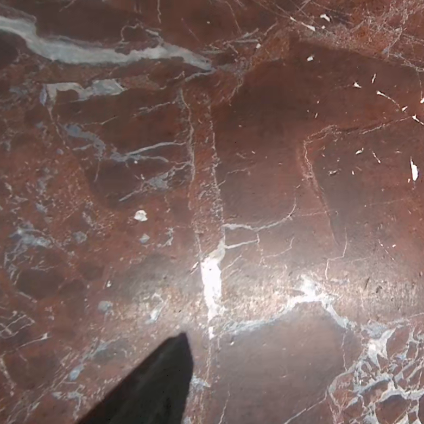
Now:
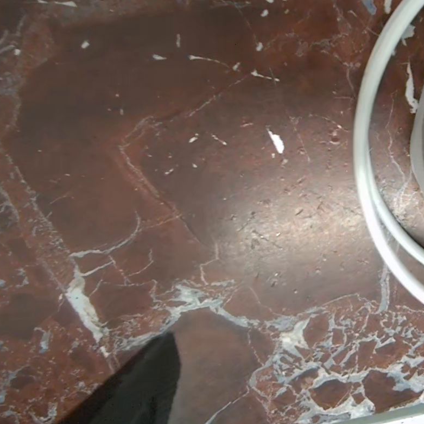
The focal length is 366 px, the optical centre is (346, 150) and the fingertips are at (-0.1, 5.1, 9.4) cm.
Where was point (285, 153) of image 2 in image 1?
[417, 181]
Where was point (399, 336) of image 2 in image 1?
out of view
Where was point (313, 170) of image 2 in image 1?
out of view
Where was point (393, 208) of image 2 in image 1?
out of view
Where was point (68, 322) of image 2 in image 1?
[190, 293]
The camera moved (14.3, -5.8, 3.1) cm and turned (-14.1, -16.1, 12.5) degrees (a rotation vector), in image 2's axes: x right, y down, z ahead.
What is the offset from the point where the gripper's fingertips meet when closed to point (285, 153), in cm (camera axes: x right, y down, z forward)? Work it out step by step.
Same point in image 1: (417, 181)
Lens distortion: small
Corrected for the turn = (417, 181) rotated by (14.1, 16.1, -12.5) degrees = (530, 58)
Parallax in x = 530 - 285 = 245 px
Pixels from centre = 530 - 346 = 184 px
Depth = (focal length × move right - pixels from centre × move ahead) / parallax = (366 × 14.3 - 184 × 3.1) / 245 = (5233.8 - 570.4) / 245 = 4663.4 / 245 = 19.0 cm
Right of the camera = (x - centre x) × depth / focal length = (285 - 346) × 19.0 / 366 = -3.2 cm
Down from the camera = (y - centre y) × depth / focal length = (153 - 150) × 19.0 / 366 = 0.2 cm
From the fingertips = (right, down, depth) - fingertips = (-3.2, 0.2, 19.0) - (-0.1, 5.1, 9.4) = (-3.1, -4.9, 9.6) cm
Between the fingers? no
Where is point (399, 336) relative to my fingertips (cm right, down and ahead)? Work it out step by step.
Same point in image 1: out of view, so can't triangulate
Estimated depth ≈ 22.4 cm
Right of the camera ≈ 3.3 cm
Down from the camera ≈ 10.7 cm
From the fingertips = (right, down, depth) - fingertips = (3.3, 10.7, 22.4) - (-0.1, 5.1, 9.4) = (3.4, 5.6, 13.0) cm
Between the fingers? no
